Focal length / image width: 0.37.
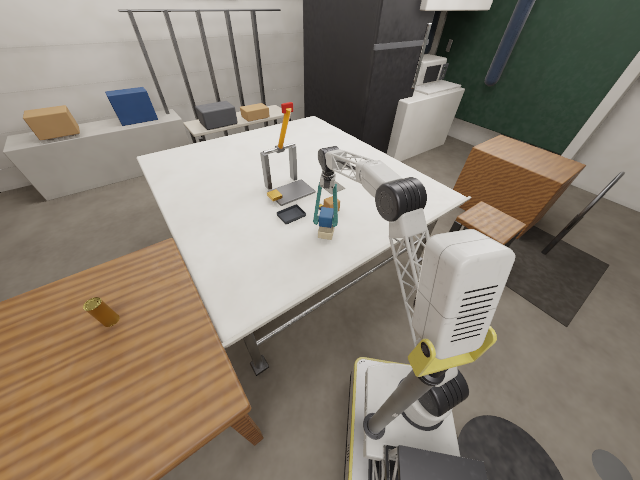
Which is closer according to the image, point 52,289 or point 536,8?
point 52,289

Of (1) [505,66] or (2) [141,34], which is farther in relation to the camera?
(1) [505,66]

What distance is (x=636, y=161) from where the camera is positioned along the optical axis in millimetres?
2957

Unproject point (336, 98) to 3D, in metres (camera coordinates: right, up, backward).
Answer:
(0.216, 1.851, -3.294)

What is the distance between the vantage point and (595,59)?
110.91 inches

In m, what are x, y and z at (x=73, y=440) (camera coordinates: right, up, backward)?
(-0.798, -0.649, -0.815)

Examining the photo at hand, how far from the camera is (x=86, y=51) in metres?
2.756

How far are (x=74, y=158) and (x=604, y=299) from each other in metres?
5.469

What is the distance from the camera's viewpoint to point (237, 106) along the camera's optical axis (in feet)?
13.159

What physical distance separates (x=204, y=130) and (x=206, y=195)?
4.819 ft

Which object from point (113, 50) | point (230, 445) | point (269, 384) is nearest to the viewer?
point (230, 445)

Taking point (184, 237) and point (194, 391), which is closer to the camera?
point (194, 391)

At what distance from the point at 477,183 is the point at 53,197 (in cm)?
483.6

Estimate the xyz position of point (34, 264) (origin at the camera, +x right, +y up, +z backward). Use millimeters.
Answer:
(-2575, -221, -2270)

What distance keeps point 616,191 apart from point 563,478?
141.09 inches

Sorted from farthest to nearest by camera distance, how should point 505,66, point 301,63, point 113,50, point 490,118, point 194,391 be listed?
point 301,63 → point 490,118 → point 505,66 → point 113,50 → point 194,391

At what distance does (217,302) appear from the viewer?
120.6cm

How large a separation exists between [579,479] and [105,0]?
541.8cm

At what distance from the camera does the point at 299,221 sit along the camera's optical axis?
1.639 m

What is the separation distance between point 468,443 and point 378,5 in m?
3.507

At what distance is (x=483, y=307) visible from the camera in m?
0.399

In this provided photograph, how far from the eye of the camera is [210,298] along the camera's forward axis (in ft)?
4.002

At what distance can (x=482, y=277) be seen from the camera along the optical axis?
1.202ft
